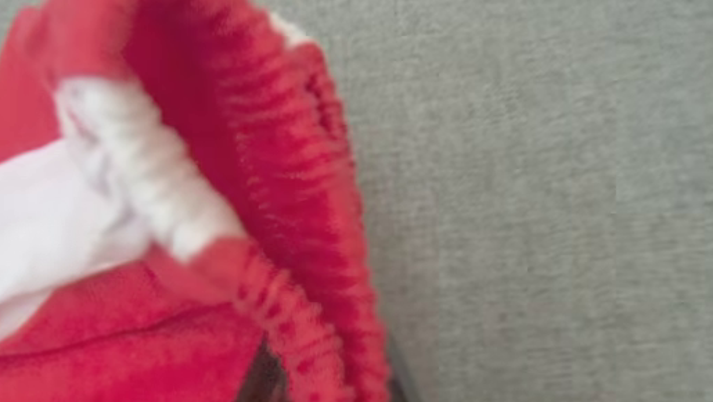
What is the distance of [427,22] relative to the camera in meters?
0.172

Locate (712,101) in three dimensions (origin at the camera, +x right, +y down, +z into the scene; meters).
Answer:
(0.073, -0.020, 0.142)

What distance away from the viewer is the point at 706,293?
12.0 cm

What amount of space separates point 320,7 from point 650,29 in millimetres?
79

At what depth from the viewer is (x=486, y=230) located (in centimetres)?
13.6

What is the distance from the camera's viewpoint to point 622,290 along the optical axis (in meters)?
0.124

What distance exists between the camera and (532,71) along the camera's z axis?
6.15 inches

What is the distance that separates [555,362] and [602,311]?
1.3 centimetres

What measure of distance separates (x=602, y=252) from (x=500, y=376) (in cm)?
3.1

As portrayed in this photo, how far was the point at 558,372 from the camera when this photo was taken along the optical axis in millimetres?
118

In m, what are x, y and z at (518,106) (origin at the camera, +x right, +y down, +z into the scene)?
(0.035, -0.020, 0.152)

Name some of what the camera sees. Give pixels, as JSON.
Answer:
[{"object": "elastic waistband", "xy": [313, 379]}]

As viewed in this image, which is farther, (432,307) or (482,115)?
(482,115)

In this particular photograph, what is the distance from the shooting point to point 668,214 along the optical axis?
0.130 meters

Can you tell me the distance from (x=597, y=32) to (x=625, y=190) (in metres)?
0.042

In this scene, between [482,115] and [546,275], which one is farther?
[482,115]

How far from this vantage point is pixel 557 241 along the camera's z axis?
132 mm
